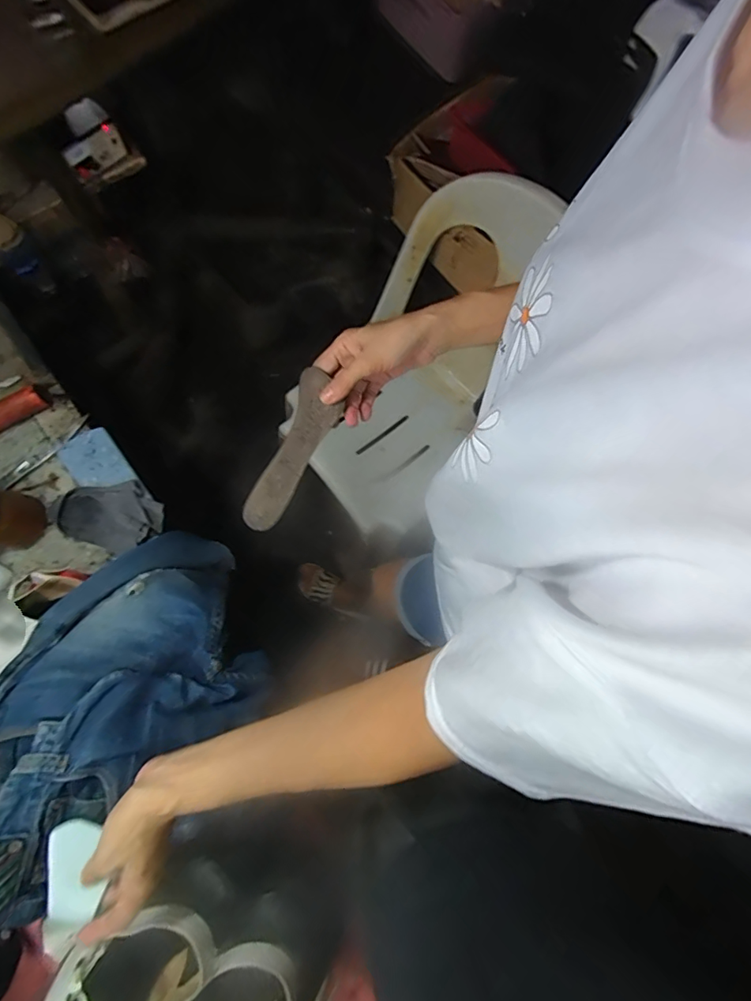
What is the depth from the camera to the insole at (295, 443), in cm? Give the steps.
Edge pixels: (330, 377), (261, 532)
True size across the line of sight ~ 16.1 cm
Size in the image = sqrt((330 - 261)**2 + (532 - 377)**2) = 170 px
Focal length ~ 490 px
Distance = focal length * true size / size in the image = 490 * 16.1 / 170 = 46.4 cm
